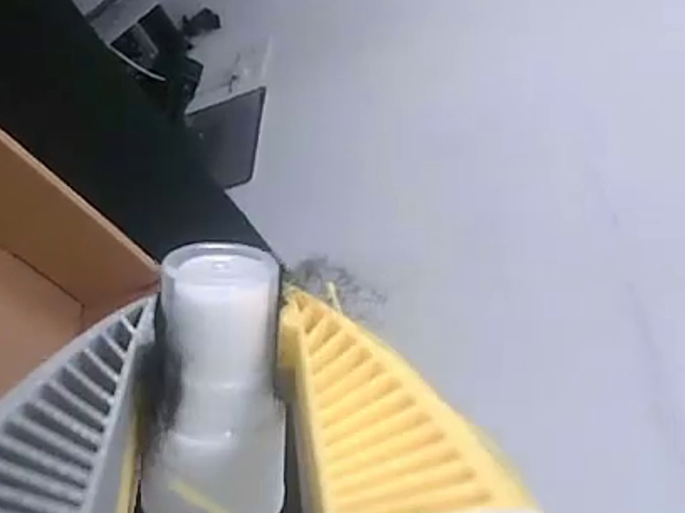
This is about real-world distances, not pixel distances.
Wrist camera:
Tell me the distance between the spot at pixel x=373, y=139 and the spot at pixel x=628, y=409. No need to be exact. Say it as you would aloud. Answer: Six hundred thirty-six millimetres
Out of the spot at pixel x=682, y=264 and the spot at pixel x=373, y=139, which is closer in? Answer: The spot at pixel x=682, y=264
which of the spot at pixel x=210, y=319 and the spot at pixel x=628, y=409 does the camera see from farther away Answer: The spot at pixel x=628, y=409
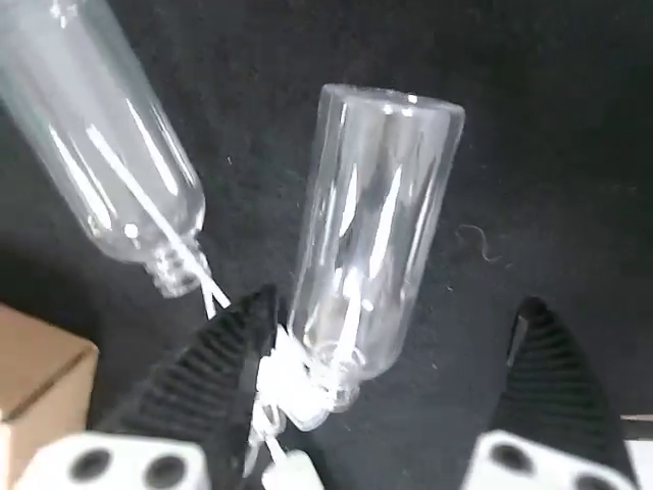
Tell me the distance between the spot at pixel x=397, y=121 and the spot at pixel x=422, y=290. No need to be exact. Say it as you would aloud. Answer: Seventy-three millimetres
Out of the spot at pixel x=638, y=274 and the spot at pixel x=384, y=437, which is closer in? Answer: The spot at pixel x=638, y=274
which of the spot at pixel x=501, y=255 and the spot at pixel x=397, y=121 does the camera see from farther away Answer: The spot at pixel x=501, y=255
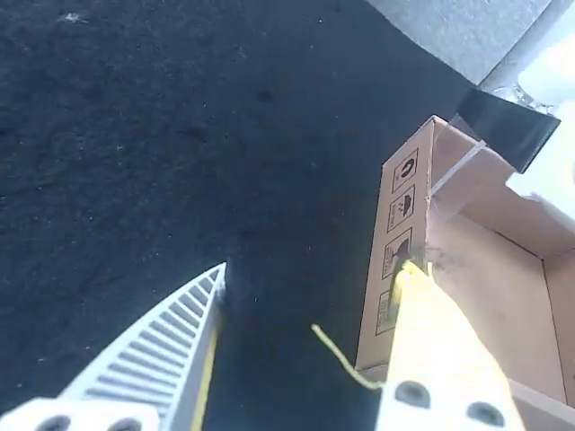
Tell me the distance between the spot at pixel x=548, y=283 and the spot at pixel x=243, y=222. No need to be exact. Say it as you would aloud. Answer: Two hundred forty-one millimetres
Out of the spot at pixel x=243, y=222 and the spot at pixel x=31, y=273, which is closer in? Answer: The spot at pixel x=31, y=273
which of the spot at pixel x=548, y=283 and the spot at pixel x=82, y=250 does the camera see from farther away Answer: The spot at pixel x=548, y=283
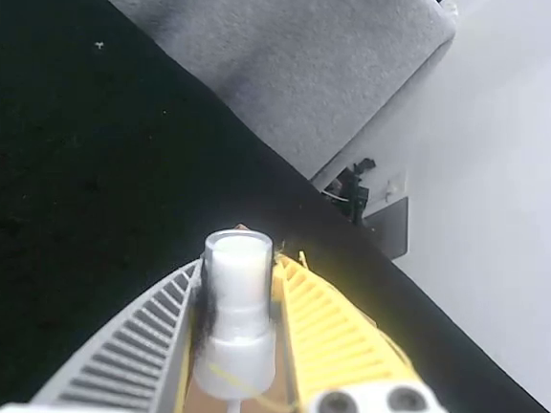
Tell me the distance between the spot at pixel x=122, y=103 and the spot at pixel x=63, y=276. No need to be exact. Say it as you would aloud. Answer: One hundred sixty-six millimetres
Out of the spot at pixel x=99, y=149 and the spot at pixel x=392, y=216, which is closer in? Answer: The spot at pixel x=99, y=149
which of the spot at pixel x=122, y=103 and the spot at pixel x=63, y=276 does the camera see from farther away Answer: The spot at pixel x=122, y=103
